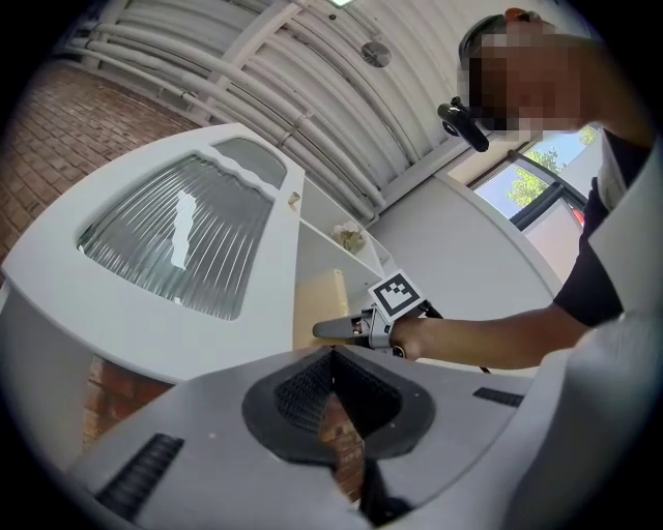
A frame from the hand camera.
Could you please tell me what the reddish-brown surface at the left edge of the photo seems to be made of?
It seems to be made of bricks.
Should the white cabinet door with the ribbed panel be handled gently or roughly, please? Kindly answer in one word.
Gently
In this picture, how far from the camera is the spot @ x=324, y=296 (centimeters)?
33.8 cm
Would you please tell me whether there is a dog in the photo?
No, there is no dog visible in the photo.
